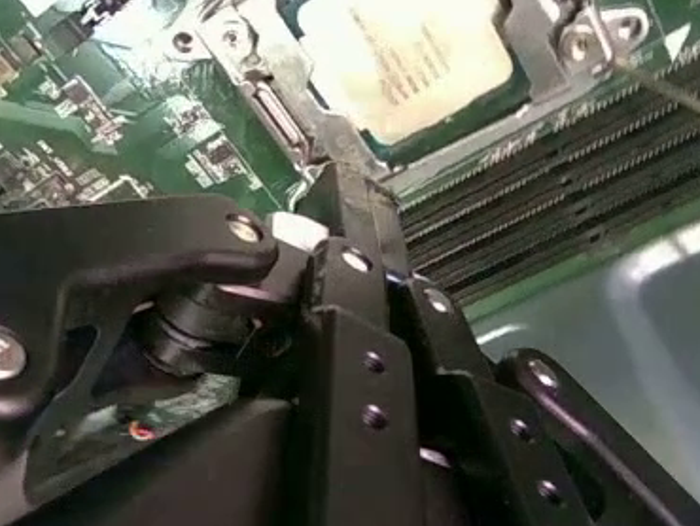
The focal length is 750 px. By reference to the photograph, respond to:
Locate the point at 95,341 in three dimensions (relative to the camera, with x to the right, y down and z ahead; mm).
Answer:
(-33, 10, 94)

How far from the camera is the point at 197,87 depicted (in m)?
0.194

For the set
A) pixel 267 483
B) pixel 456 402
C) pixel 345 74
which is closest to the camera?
pixel 267 483

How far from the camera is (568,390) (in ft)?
0.392

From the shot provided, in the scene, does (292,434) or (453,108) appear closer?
(292,434)

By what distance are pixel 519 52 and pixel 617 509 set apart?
11.7 cm

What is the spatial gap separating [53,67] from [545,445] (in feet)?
0.515

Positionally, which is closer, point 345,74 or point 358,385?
point 358,385

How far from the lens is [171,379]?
0.106m

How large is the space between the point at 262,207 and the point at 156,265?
12.2 centimetres

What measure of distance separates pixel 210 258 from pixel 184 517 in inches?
1.66

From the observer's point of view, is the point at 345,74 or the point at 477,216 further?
the point at 477,216

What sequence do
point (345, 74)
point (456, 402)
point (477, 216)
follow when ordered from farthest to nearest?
point (477, 216)
point (345, 74)
point (456, 402)

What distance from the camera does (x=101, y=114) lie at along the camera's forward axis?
0.198 m

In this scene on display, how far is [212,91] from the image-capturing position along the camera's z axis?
0.640ft

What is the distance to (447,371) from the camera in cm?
10.8

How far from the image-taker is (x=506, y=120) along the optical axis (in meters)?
0.199

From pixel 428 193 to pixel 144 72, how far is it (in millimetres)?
84

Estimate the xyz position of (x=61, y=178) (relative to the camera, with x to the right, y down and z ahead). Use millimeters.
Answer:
(-83, -24, 208)

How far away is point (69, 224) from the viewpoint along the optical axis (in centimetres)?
9.1

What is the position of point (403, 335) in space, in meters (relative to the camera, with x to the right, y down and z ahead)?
(0.008, 0.011, 0.120)

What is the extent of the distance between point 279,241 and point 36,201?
0.116 m

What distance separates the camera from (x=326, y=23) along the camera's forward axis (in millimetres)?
178
